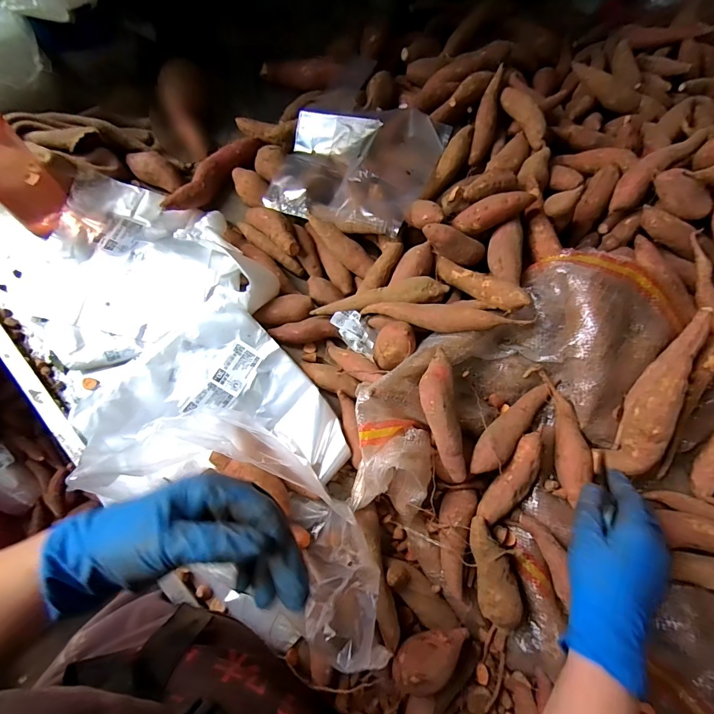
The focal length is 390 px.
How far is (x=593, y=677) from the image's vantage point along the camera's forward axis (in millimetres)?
269

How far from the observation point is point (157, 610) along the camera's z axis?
1.306ft

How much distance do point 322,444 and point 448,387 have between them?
16.4cm

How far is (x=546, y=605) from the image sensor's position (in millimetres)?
380

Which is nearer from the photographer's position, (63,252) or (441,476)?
(441,476)

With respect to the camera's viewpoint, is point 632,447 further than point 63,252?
No

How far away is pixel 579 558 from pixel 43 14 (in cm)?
84.7

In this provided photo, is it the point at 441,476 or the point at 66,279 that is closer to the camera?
the point at 441,476

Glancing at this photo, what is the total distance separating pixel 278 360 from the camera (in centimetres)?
47.4

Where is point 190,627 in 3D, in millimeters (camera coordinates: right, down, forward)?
(-144, 233, 338)

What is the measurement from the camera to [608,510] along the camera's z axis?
0.34 m

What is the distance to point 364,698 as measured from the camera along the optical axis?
0.38 meters

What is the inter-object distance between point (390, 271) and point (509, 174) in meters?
0.19

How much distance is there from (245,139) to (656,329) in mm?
599

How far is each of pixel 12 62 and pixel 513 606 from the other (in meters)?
0.87

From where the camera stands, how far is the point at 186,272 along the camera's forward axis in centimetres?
50.1

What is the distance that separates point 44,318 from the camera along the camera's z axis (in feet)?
1.62

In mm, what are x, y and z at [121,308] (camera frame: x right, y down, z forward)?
(-295, -60, 491)

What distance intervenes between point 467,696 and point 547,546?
0.547ft

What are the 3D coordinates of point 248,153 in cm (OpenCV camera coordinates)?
(-16.5, -31.2, 59.8)

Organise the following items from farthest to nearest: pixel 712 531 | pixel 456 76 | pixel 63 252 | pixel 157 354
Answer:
pixel 456 76, pixel 63 252, pixel 157 354, pixel 712 531

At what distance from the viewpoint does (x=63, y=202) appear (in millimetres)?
532

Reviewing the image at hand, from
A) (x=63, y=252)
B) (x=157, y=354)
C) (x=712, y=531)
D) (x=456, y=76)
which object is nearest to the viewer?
(x=712, y=531)
